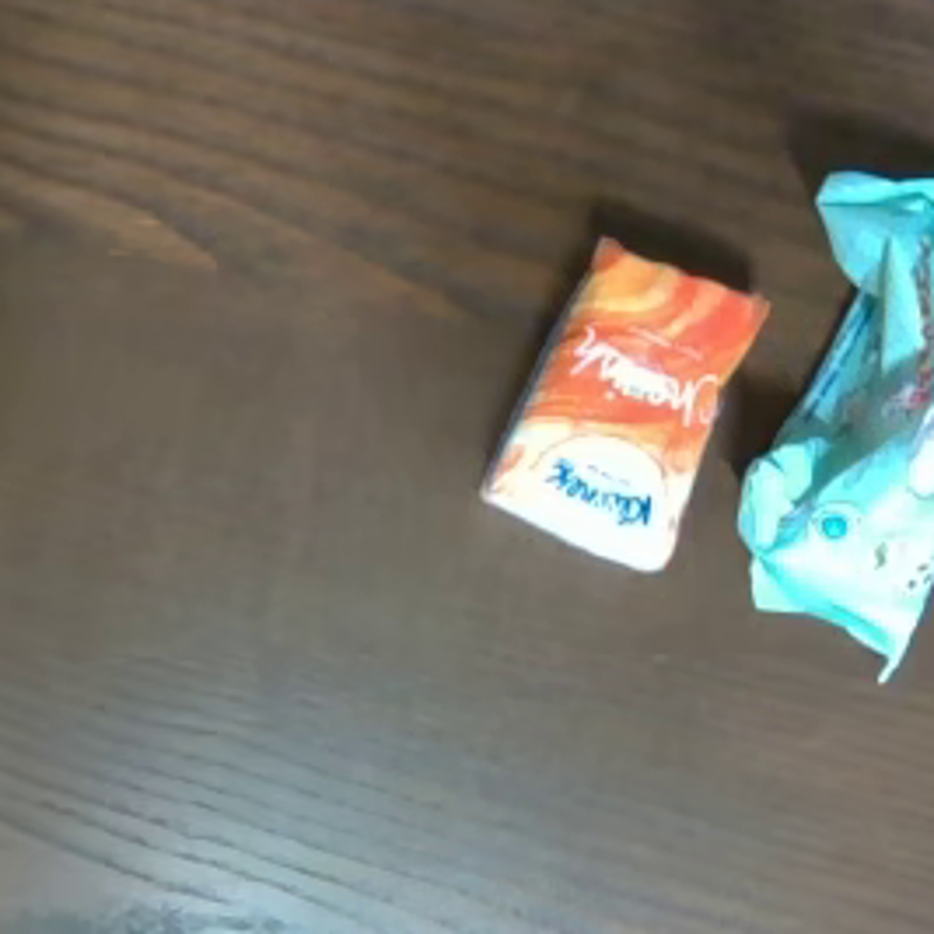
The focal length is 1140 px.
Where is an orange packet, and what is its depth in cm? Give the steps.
Pixel: (624, 400)
Opposite edges: (568, 544), (676, 267)
Span in pixels = sqrt((676 - 568)^2 + (544 - 267)^2) = 297 px
Actual span ≈ 7.4 cm
Depth = focal length * actual span / span in pixels = 1140 * 7.4 / 297 = 28.4 cm
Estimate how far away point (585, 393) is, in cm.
28.6
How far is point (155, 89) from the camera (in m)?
0.330
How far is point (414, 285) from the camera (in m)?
0.324
